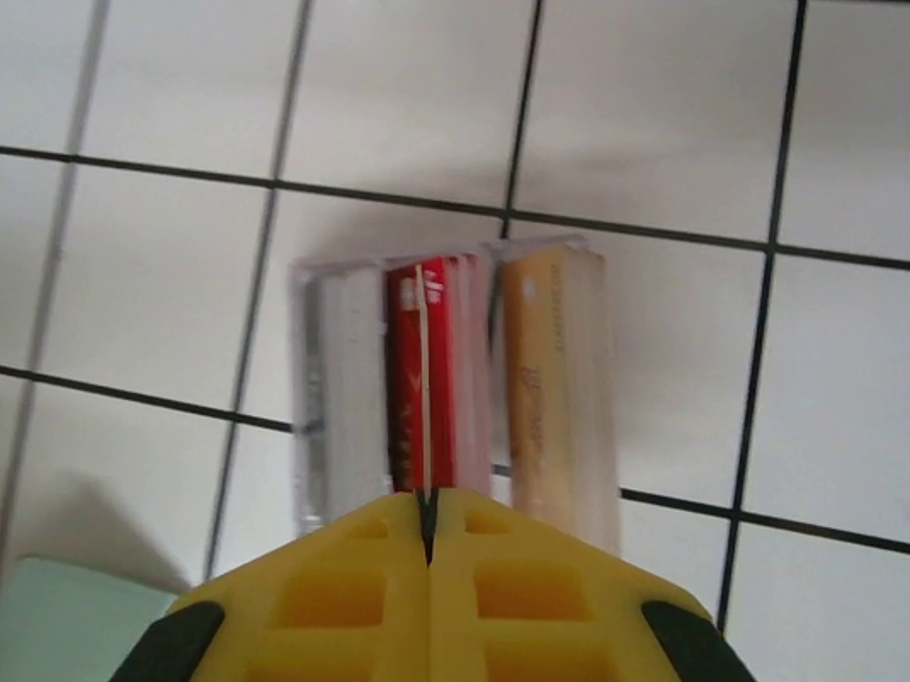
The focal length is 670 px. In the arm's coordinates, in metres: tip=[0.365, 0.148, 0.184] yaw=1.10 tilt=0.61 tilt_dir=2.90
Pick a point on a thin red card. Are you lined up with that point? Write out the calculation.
Thin red card: pixel (424, 380)
Spot straight below the gripper: (489, 441)
Error right in the picture ≈ -0.019 m
Error up in the picture ≈ 0.020 m
Picture right, in the arm's axes = (cos(yaw), sin(yaw)) = (cos(1.10), sin(1.10)) = (0.454, 0.891)
Picture up, in the arm's axes = (-sin(yaw), cos(yaw)) = (-0.891, 0.454)
Move = error right × picture right + error up × picture up = -0.019 × (0.454, 0.891) + 0.020 × (-0.891, 0.454) = (-0.026, -0.008) m
New position = tip + move = (0.365, 0.148) + (-0.026, -0.008) = (0.339, 0.140) m
Distance to move = √((-0.026)² + (-0.008)²) = 0.027 m
Lined up (within 0.02 m)? 0.027 ≥ 0.02, so no
